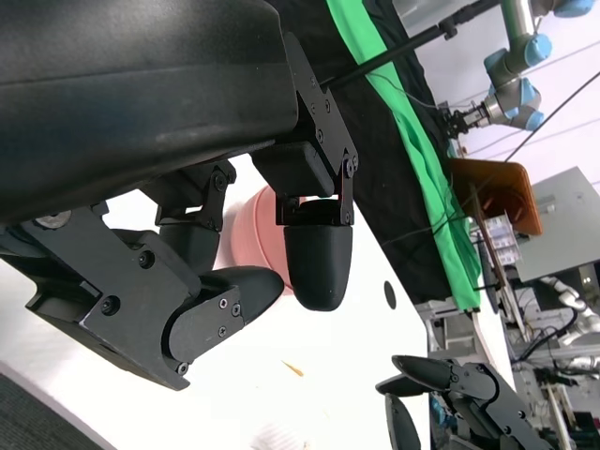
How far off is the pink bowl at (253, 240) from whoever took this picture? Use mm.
320 millimeters
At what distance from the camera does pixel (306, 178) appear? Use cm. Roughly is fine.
13 centimeters
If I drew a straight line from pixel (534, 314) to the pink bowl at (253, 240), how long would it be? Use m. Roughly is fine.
3.06 meters
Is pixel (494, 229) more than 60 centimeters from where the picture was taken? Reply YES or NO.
YES
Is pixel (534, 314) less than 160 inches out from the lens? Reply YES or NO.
YES
